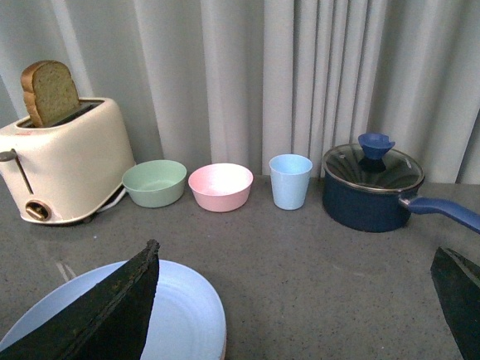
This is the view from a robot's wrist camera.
For the jaws to point directly at the cream plate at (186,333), the camera frame direction is down.
With respect to the gripper tips, the lateral displacement of the cream plate is 9.5 centimeters left.
Ignoring sideways offset, the cream plate is ahead of the fingertips along the approach axis by 15.3 centimeters.
